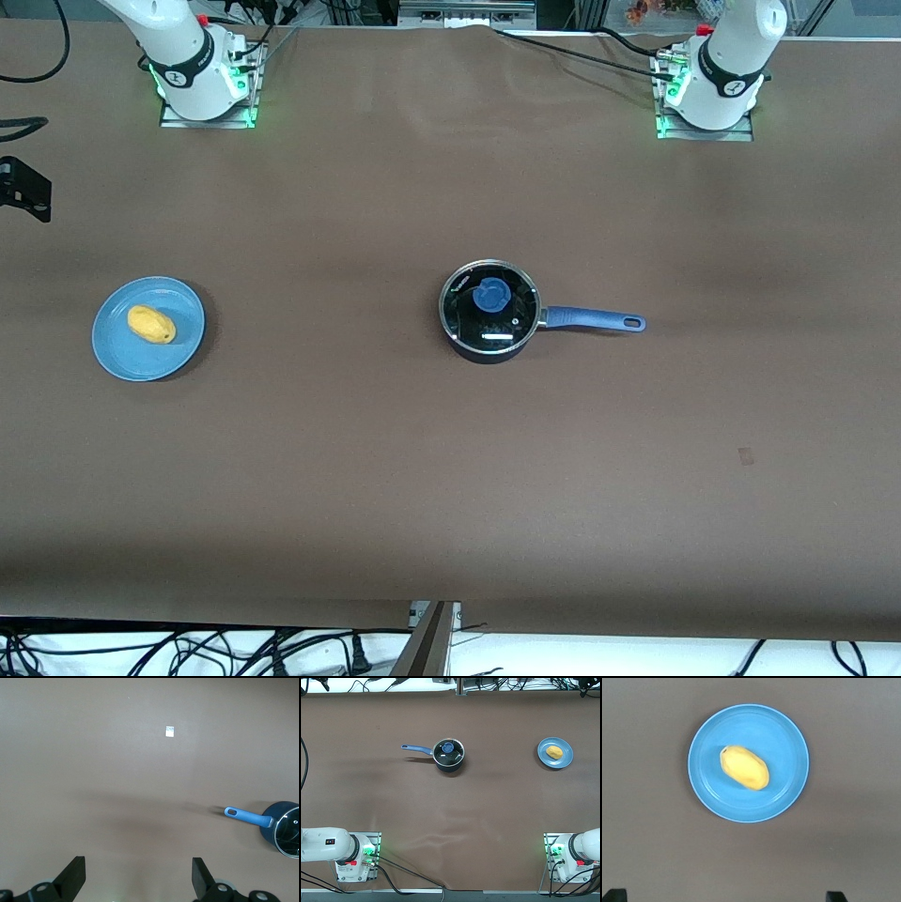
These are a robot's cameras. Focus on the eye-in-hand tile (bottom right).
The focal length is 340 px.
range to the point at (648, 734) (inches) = 21.8
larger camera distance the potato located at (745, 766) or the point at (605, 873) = point at (605, 873)
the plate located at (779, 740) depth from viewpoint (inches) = 22.0
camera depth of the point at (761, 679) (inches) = 21.4
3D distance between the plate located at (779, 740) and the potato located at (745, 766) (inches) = 3.3
